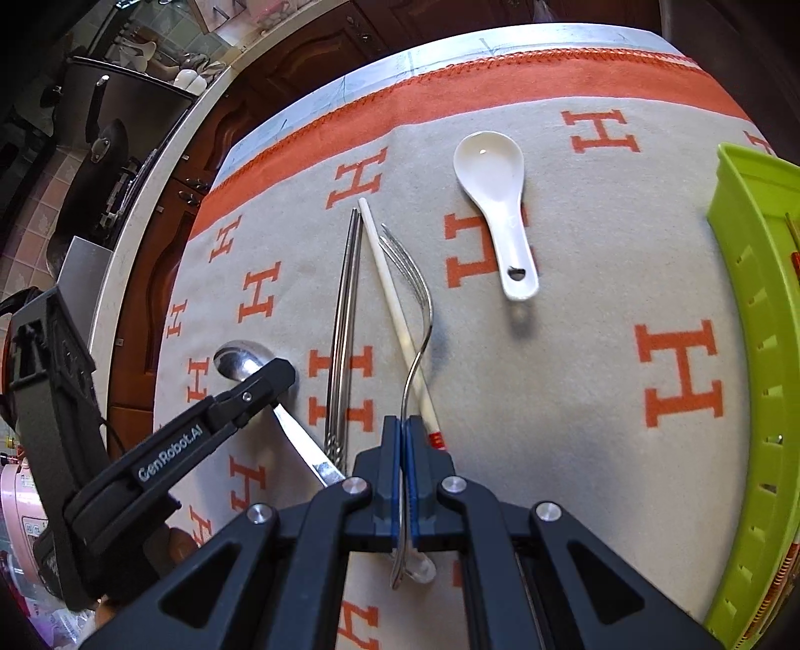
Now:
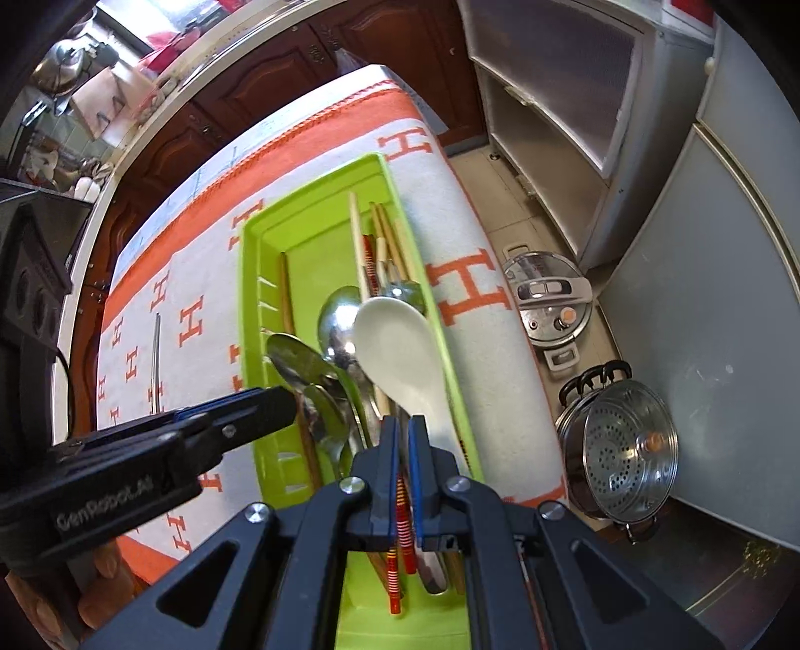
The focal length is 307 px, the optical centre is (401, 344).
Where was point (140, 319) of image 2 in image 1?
[293, 218]
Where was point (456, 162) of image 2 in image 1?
hidden
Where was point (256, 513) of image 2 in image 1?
on the gripper
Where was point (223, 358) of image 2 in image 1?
[619, 345]
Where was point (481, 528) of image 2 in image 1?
on the gripper
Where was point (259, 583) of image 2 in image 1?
on the gripper
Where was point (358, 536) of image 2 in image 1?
on the gripper
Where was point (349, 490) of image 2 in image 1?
on the gripper
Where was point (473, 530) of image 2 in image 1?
on the gripper
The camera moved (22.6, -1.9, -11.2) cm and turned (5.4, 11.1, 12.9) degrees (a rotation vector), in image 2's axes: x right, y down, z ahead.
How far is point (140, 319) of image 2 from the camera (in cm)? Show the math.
In image 1: (293, 218)
Lens distortion: too large to triangulate
Depth by eye: about 31.8 cm
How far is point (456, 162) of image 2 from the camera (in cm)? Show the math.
In image 1: hidden, so can't triangulate
Depth by eye: about 97.1 cm
